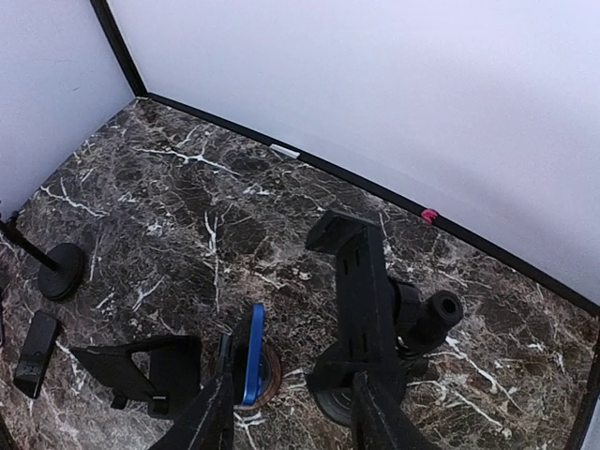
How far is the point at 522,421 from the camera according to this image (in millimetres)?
281

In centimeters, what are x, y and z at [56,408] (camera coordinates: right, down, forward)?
(-35.6, 27.7, 34.3)

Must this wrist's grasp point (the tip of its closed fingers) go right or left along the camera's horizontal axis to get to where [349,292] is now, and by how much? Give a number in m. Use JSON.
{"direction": "right", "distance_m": 0.024}

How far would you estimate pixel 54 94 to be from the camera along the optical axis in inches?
23.05

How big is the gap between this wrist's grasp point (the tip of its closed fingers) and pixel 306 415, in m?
0.292

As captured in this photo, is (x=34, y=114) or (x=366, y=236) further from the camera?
(x=34, y=114)

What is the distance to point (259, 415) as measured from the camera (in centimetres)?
33.6

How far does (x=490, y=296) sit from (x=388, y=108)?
292 millimetres

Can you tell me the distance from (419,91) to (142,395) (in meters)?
0.455

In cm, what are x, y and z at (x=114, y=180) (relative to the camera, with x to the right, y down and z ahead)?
(-35.5, -9.1, 57.8)

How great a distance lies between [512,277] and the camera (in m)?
0.385

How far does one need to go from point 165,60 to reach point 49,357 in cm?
63.3

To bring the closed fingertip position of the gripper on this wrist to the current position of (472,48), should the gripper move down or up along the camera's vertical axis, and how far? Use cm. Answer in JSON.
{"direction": "up", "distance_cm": 23.3}

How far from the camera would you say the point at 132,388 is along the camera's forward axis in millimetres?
262

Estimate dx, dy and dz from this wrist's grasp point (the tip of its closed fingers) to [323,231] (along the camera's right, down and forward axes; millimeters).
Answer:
(13, -50, 42)

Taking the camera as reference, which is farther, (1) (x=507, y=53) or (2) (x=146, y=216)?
(2) (x=146, y=216)

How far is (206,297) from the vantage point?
0.426 m

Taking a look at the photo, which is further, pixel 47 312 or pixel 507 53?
pixel 47 312

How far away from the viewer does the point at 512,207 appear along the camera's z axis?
367 mm

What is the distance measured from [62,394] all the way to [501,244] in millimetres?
710

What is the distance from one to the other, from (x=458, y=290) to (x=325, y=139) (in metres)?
0.313

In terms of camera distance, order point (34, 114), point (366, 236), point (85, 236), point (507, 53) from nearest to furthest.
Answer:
point (366, 236), point (507, 53), point (85, 236), point (34, 114)

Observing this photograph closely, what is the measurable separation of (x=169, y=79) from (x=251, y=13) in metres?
0.359

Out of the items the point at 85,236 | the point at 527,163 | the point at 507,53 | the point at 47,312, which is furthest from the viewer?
the point at 85,236

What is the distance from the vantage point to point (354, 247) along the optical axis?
0.135 meters

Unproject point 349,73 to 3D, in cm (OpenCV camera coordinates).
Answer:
(7.6, -20.0, 38.6)

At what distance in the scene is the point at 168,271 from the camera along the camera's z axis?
454 mm
